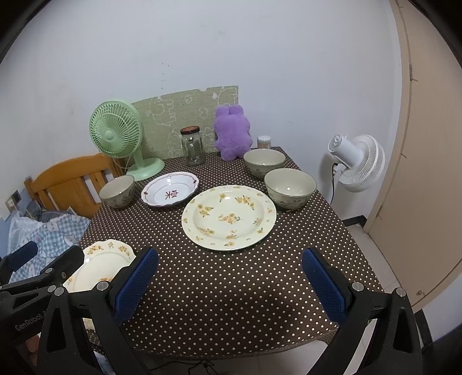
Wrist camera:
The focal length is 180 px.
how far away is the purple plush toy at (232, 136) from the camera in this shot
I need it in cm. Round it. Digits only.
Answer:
60
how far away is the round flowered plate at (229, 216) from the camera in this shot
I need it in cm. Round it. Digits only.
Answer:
39
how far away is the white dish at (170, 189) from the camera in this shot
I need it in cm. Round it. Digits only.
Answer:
50
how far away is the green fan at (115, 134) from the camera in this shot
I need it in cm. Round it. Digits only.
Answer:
44
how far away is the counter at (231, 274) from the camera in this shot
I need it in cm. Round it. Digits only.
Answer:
29
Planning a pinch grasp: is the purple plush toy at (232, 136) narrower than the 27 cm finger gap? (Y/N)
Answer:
Y.
